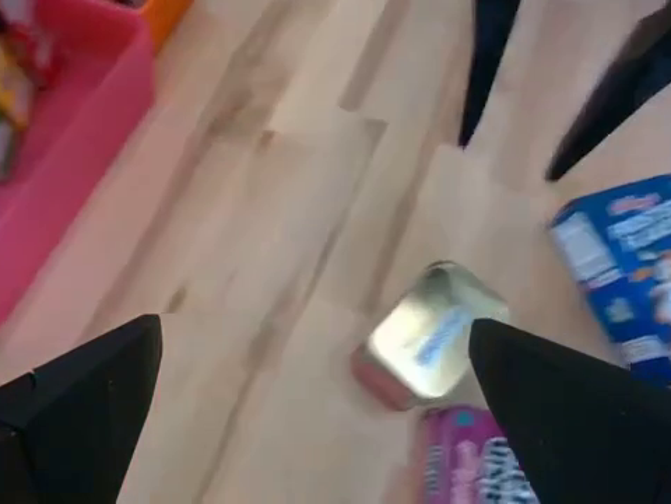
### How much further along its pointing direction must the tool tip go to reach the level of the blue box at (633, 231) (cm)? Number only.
17.6

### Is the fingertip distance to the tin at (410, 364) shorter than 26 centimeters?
Yes

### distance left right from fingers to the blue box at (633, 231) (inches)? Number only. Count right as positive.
8.5

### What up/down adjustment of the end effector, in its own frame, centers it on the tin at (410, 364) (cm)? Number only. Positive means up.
-6.9

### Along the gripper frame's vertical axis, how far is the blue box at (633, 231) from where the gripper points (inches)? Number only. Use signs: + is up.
-1.1

